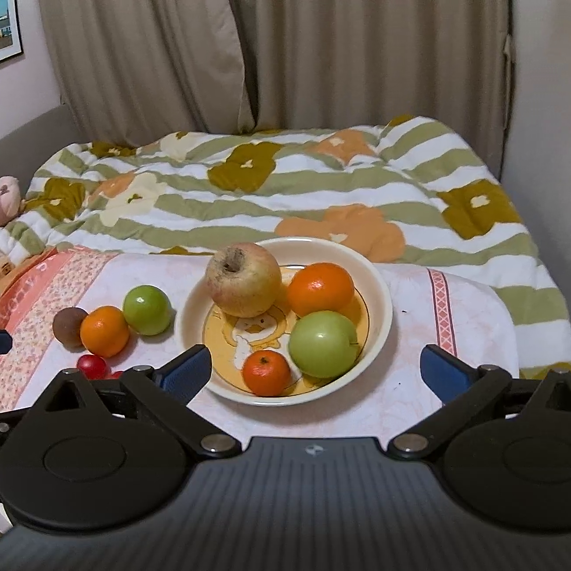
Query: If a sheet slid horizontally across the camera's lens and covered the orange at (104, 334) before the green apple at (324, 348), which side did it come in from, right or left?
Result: left
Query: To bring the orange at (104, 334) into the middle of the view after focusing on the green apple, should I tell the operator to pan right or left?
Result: left
